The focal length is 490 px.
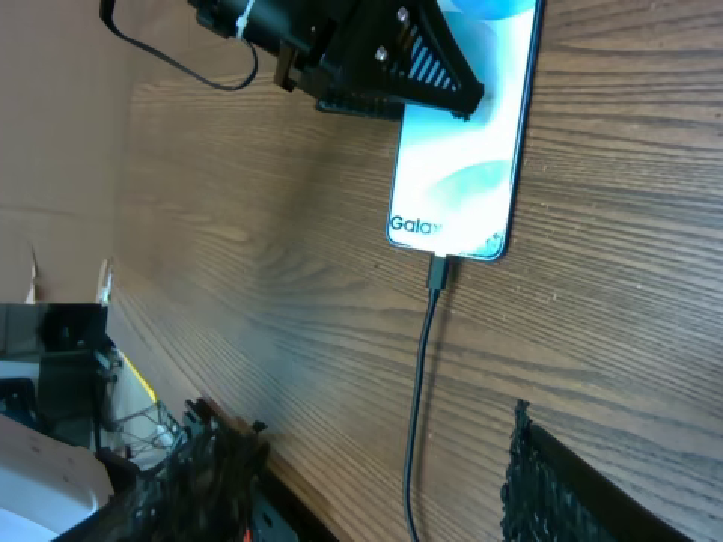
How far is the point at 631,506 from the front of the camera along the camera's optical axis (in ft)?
0.20

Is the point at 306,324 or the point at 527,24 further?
the point at 306,324

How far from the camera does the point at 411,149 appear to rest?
32.4 cm

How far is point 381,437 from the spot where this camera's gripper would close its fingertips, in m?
0.27

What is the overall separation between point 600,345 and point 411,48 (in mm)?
175

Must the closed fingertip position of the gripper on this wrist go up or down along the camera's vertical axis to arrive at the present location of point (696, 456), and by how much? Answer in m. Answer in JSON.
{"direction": "down", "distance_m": 0.047}

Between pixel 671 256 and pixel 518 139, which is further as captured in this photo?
pixel 518 139

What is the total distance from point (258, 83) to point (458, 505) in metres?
0.43

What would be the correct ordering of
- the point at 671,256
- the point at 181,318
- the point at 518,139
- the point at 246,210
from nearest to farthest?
the point at 671,256 < the point at 518,139 < the point at 246,210 < the point at 181,318

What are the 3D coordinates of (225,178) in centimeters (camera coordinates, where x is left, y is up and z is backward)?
(15.1, 10.3, -55.2)

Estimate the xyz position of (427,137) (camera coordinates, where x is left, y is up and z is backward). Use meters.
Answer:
(-0.043, 0.086, -0.314)

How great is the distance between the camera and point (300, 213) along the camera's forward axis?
436 mm

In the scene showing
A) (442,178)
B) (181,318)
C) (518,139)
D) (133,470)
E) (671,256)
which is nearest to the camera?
(671,256)

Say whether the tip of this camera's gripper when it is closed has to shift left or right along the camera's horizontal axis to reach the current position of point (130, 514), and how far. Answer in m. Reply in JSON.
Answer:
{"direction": "left", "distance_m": 0.032}

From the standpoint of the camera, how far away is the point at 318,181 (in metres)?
0.42

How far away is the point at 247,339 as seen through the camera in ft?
1.64

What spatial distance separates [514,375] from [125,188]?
752 mm

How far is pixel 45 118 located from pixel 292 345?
2.009 ft

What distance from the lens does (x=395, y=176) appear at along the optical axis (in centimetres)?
33.5

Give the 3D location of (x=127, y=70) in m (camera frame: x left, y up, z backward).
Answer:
(0.385, 0.332, -0.817)

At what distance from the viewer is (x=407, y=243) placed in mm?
325

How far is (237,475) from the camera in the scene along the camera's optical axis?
0.296 feet

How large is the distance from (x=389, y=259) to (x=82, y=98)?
689mm

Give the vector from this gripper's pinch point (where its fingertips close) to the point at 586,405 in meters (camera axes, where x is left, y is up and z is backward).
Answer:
(-0.109, -0.034, -0.146)

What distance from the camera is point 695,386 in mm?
205

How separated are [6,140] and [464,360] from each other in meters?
0.78

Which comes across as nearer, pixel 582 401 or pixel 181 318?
pixel 582 401
